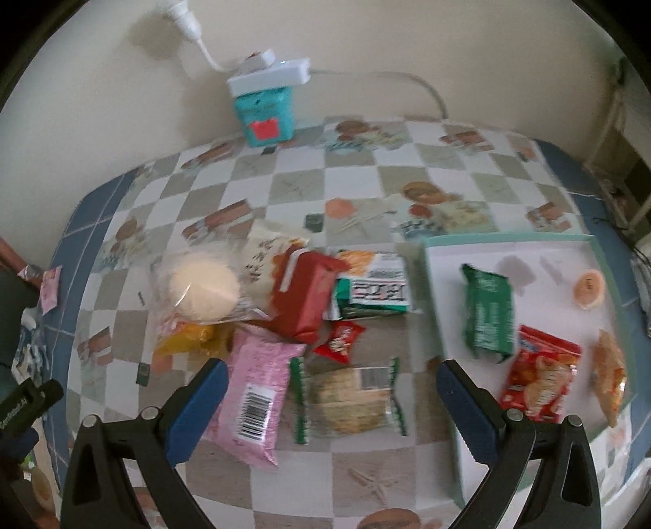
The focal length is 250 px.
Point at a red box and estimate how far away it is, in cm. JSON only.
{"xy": [305, 293], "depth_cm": 17.3}
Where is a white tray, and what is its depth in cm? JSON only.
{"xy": [541, 261], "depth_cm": 20.9}
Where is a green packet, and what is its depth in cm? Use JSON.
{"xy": [486, 313], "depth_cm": 16.7}
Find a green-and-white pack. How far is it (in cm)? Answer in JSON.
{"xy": [374, 291], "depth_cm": 18.6}
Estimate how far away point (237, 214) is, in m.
0.266
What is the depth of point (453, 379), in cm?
8.5
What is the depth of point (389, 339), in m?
0.195
